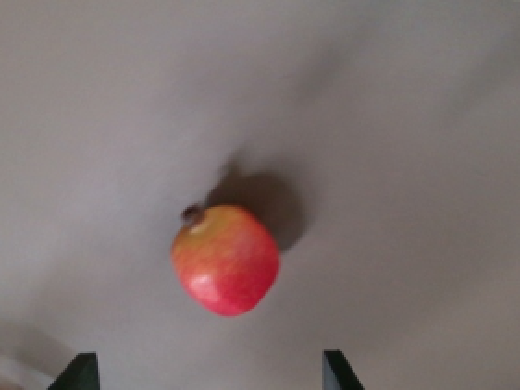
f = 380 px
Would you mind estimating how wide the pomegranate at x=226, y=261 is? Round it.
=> Just about 8 centimeters.
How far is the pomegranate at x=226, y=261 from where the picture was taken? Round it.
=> Approximately 24 centimeters.
